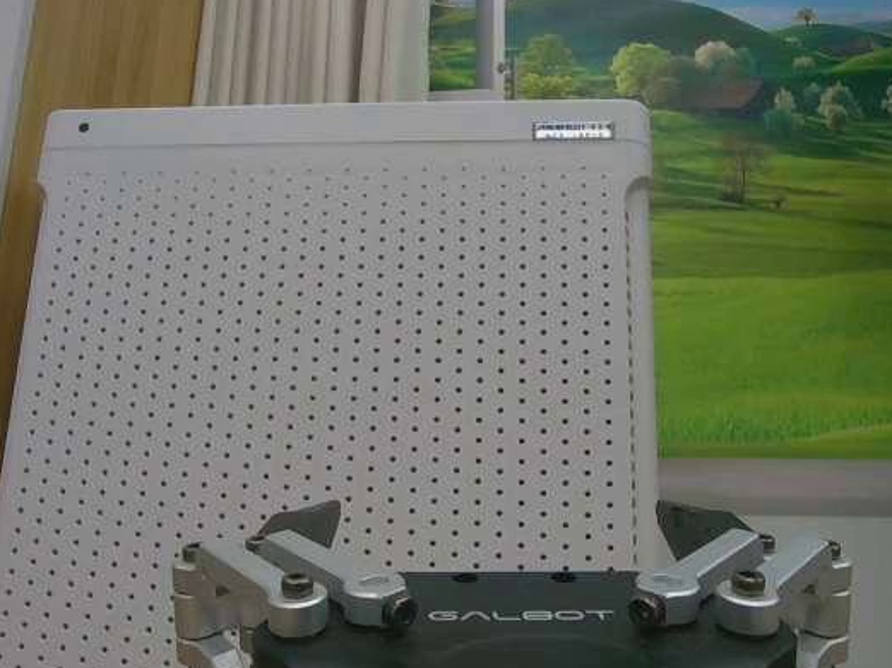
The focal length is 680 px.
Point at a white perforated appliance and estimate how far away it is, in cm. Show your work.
Pixel: (380, 307)
Opposite edges: (9, 437), (652, 425)
Size in pixels = sqrt((652 - 9)^2 + (437 - 425)^2) = 643 px
True size: about 53.9 cm
Depth = focal length * true size / size in pixels = 680 * 53.9 / 643 = 57.0 cm
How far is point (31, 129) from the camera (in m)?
0.687
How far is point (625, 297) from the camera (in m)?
0.555
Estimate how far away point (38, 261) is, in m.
0.596
